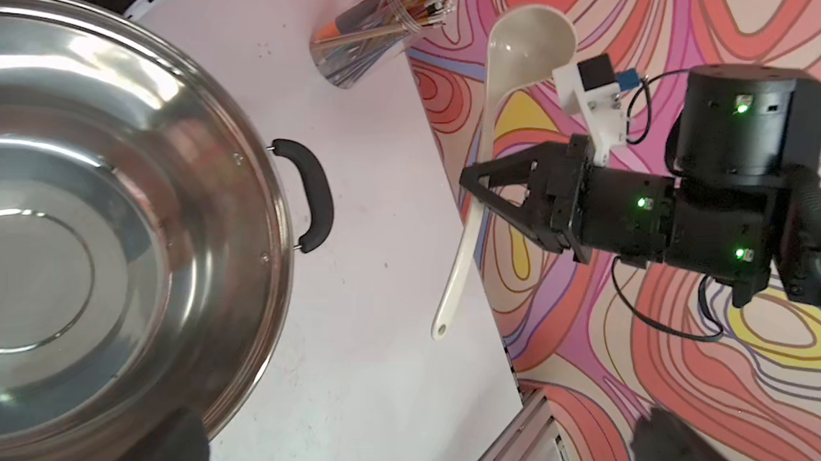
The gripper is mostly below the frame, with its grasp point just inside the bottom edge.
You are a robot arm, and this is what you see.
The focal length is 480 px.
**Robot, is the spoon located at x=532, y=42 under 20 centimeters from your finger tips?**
no

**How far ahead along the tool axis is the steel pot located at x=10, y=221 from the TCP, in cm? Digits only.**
21.5

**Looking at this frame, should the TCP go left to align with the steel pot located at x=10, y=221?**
yes

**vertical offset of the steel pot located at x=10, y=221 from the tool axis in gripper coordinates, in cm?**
down: 9.2

